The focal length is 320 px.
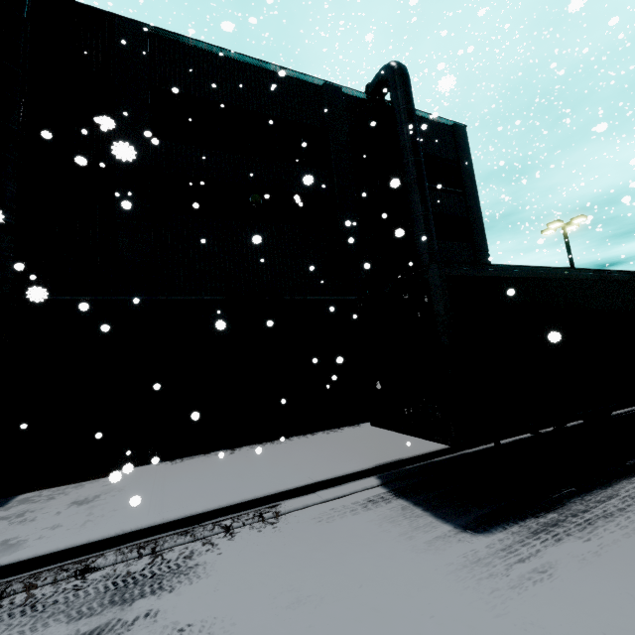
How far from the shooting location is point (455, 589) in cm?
347

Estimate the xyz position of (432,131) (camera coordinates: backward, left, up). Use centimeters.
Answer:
(-1706, -616, 1000)

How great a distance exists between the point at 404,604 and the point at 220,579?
90.1 inches

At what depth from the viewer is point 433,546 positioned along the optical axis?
433cm

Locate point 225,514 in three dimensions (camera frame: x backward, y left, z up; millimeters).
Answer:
(-5668, 1638, -3516)

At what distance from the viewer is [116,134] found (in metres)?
10.3

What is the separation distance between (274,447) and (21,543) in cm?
568

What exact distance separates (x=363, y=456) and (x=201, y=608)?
16.0 ft

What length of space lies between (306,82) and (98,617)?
57.5ft

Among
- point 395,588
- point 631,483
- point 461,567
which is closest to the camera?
point 395,588

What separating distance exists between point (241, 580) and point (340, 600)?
131 cm

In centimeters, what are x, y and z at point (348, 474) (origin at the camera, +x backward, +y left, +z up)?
(-675, -66, -334)

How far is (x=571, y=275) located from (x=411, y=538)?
18.8ft

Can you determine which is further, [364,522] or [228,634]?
[364,522]

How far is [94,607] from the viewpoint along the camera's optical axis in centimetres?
376

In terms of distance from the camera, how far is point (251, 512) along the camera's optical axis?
5.74 m

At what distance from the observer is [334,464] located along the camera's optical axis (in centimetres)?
739

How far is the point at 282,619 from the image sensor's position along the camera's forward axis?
3.30m

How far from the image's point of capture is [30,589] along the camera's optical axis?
166 inches

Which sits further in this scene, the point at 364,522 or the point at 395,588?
the point at 364,522

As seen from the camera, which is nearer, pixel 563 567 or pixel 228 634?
pixel 228 634

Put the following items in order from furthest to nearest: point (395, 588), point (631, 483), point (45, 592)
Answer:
point (631, 483) > point (45, 592) > point (395, 588)

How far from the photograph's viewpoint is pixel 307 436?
10805 mm
